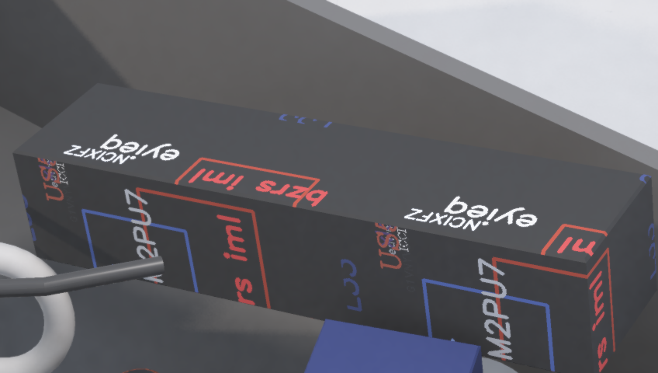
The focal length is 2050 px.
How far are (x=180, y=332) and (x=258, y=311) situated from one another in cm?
3.0

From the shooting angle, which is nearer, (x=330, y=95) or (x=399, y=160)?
(x=399, y=160)

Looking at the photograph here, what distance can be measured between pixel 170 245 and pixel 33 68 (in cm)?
19.9

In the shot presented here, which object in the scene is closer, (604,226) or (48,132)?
(604,226)

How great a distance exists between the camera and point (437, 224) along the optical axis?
563mm

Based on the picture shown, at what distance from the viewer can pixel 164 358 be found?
71.9 centimetres

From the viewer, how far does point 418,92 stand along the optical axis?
0.666 metres

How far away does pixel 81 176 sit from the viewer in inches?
24.41

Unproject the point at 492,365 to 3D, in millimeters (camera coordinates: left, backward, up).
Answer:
(-52, -651, -57)

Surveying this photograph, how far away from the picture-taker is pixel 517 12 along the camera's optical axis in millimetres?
879

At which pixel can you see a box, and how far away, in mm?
(348, 223), 575 mm

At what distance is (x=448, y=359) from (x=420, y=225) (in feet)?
0.123

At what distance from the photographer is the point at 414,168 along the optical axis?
59.1 centimetres

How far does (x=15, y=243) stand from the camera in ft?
2.497

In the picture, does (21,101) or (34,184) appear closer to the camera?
(34,184)

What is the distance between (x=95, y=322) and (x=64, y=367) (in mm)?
24

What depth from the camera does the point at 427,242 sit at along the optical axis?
56.4 centimetres

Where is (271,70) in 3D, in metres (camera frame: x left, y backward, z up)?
(0.020, -0.706, 0.040)
